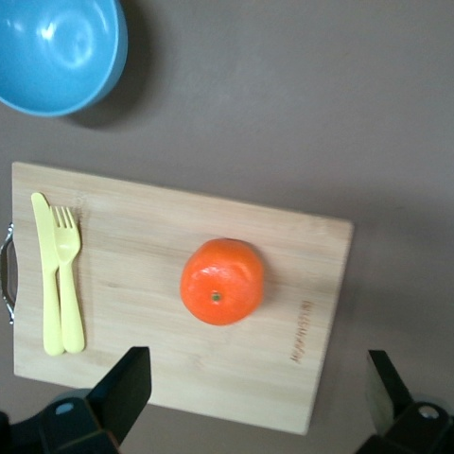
<question>What's the along-axis gap between the gripper tips and the orange (inches)? Format: JSON</question>
<answer>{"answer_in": 6}</answer>
<question>do i go right to grab the orange? Format: JSON</question>
<answer>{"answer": false}</answer>
